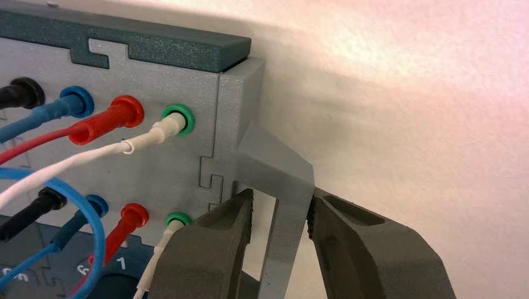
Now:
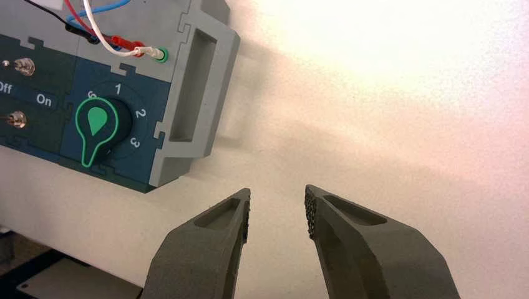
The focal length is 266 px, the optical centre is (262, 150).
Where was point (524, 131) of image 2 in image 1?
out of view
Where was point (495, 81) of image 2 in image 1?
out of view
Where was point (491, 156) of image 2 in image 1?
out of view
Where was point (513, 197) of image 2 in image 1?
out of view
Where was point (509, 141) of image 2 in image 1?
out of view
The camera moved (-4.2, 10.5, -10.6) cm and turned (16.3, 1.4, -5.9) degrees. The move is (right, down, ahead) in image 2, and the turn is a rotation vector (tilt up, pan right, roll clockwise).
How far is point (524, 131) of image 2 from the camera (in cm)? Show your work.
Match in image 1: out of view, so can't triangulate
Depth ≈ 28.7 cm
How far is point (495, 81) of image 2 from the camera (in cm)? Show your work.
Match in image 1: out of view, so can't triangulate
Depth ≈ 28.6 cm
